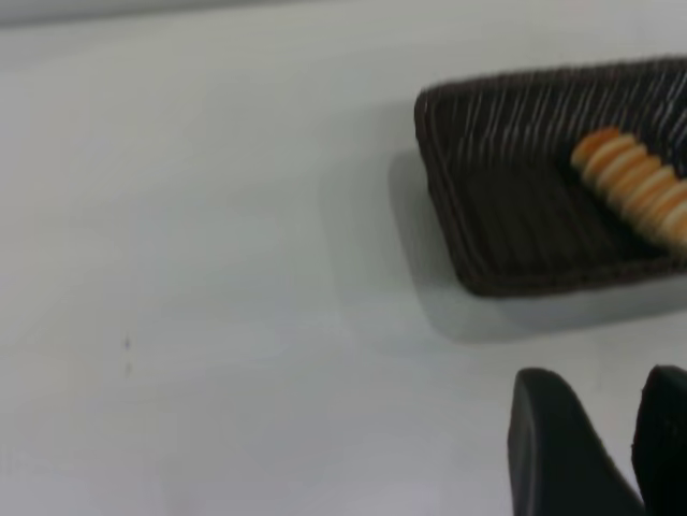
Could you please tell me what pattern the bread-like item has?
Orange-brown and cream stripes
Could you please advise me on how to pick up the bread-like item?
Please grip it gently around its sides so that it isn't squashed.
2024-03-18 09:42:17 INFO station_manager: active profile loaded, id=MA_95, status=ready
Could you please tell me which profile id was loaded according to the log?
The profile id in the log is MA_95.
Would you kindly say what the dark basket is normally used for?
It is normally used for holding or serving items such as food.
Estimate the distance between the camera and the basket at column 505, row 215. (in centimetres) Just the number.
58.7
